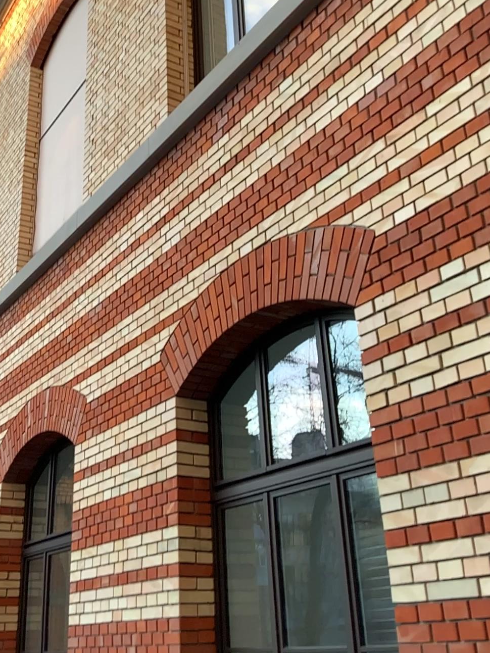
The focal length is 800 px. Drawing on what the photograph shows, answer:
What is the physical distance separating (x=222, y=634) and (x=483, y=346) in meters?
2.57

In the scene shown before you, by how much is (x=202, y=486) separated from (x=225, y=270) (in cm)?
133

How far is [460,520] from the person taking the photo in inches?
123

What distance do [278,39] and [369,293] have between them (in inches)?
72.2

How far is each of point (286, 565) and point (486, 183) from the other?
7.39ft

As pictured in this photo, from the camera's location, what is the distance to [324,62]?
429cm

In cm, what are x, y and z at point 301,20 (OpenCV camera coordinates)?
(33, -175, 451)

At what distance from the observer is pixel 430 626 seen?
319 centimetres

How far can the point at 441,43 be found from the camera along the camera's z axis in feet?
11.8

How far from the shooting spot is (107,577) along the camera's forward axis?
5.03m

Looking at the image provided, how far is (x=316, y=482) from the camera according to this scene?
424 cm

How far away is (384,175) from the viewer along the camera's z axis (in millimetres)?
3789

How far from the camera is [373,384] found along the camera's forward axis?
3.69 metres

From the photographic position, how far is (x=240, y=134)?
16.0 feet

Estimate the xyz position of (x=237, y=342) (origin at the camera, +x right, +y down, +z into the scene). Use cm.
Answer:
(-5, 9, 478)

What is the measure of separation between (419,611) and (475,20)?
245 cm

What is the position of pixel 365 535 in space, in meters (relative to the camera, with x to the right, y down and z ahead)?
(0.57, 0.98, 3.92)
